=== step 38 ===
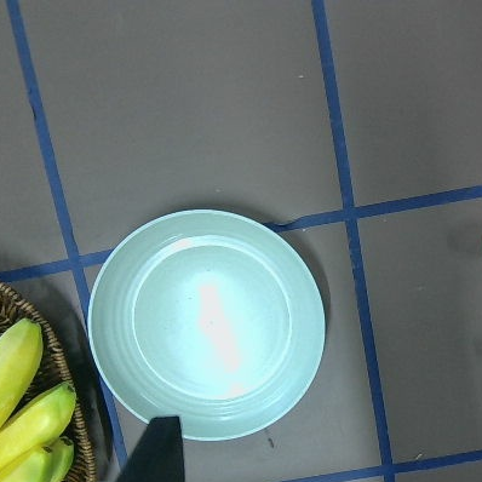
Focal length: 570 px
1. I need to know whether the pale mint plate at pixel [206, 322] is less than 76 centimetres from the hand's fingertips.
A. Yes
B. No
A. Yes
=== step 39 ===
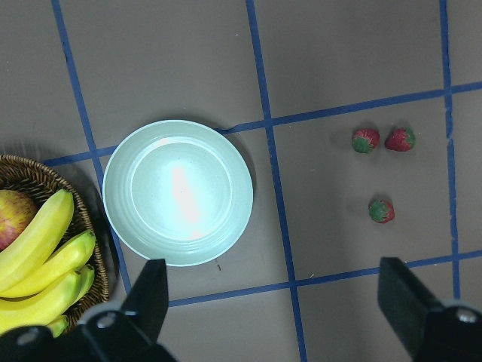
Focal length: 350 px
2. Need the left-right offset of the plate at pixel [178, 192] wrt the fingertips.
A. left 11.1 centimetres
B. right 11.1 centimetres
A. left 11.1 centimetres
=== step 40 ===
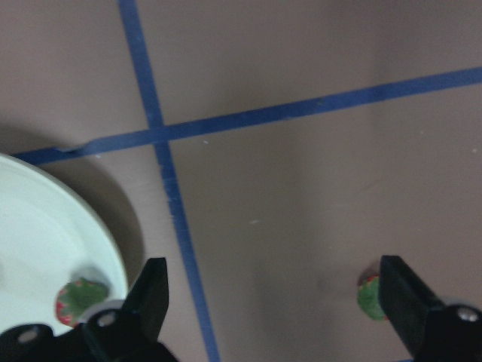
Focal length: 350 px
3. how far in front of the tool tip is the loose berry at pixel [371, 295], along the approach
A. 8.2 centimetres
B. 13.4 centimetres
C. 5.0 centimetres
A. 8.2 centimetres
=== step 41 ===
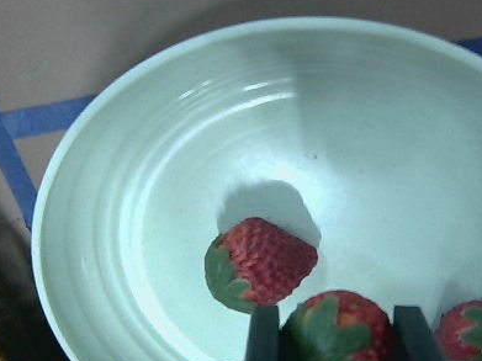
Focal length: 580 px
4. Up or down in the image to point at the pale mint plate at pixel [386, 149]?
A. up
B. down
A. up
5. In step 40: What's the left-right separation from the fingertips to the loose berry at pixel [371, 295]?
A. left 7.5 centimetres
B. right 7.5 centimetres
B. right 7.5 centimetres
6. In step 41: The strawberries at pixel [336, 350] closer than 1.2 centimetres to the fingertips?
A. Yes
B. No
B. No
